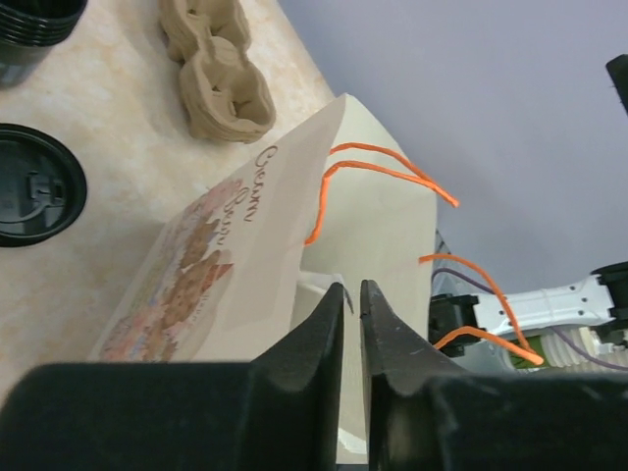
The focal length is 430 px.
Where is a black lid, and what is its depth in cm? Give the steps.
Location: (8, 177)
Endpoints: (9, 124), (9, 246)
Apparent span = 246 - 124 = 122 px
True span ≈ 9.5 cm
Distance = focal length * true span / apparent span = 430 * 9.5 / 122 = 33.5 cm
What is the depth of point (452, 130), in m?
0.806
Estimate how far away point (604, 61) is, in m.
0.650
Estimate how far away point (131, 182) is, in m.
0.446
